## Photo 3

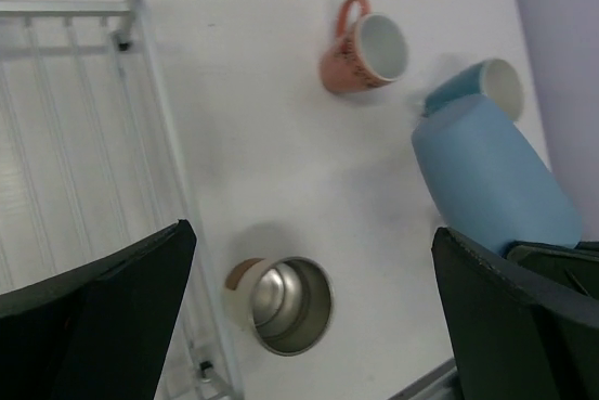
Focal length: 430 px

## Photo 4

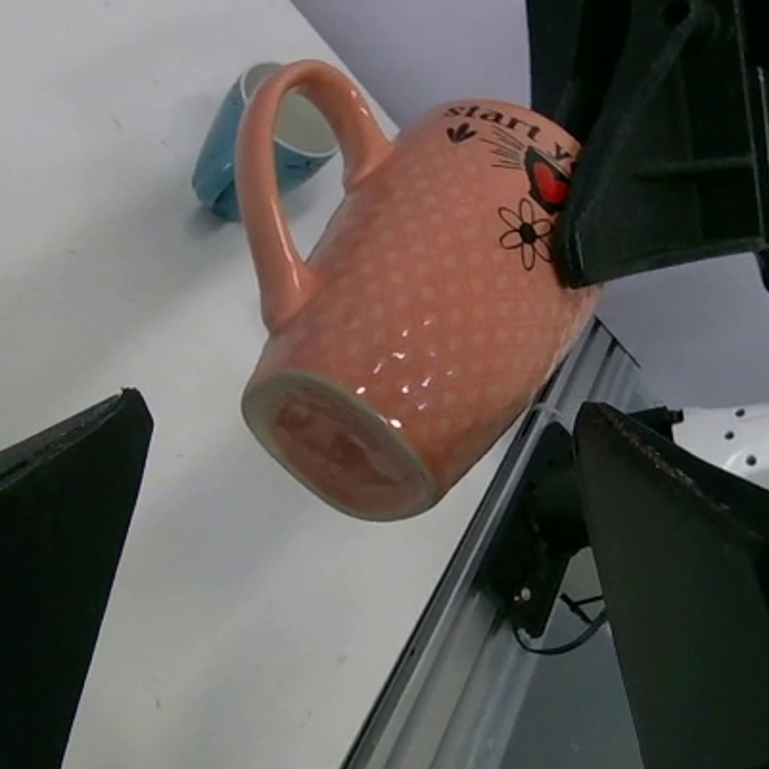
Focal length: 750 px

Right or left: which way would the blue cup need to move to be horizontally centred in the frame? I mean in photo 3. left
